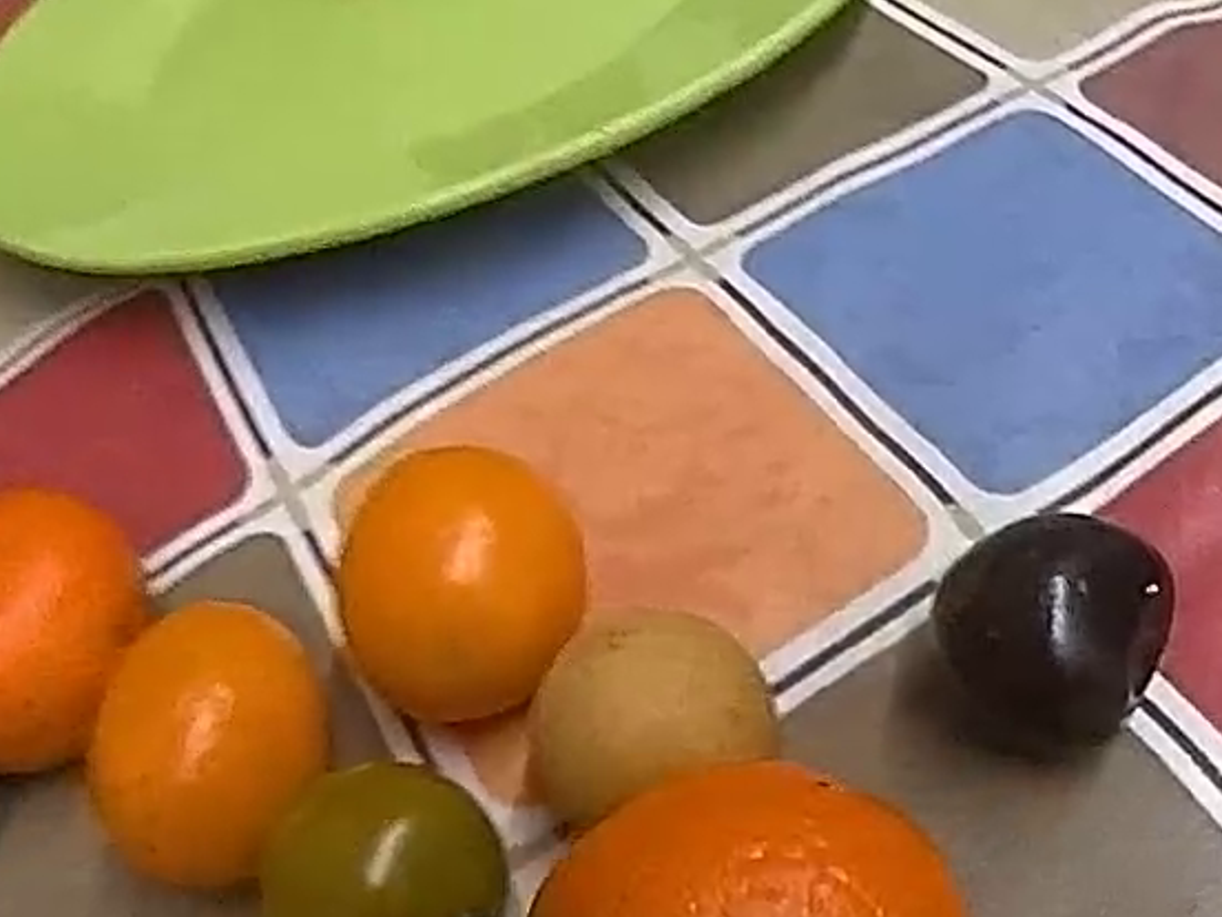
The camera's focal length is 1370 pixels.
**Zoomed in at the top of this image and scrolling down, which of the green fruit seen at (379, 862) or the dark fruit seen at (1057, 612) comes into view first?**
the dark fruit

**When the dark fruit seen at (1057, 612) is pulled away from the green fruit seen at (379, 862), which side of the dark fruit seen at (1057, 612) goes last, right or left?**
left

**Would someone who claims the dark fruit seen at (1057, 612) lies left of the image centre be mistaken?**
yes

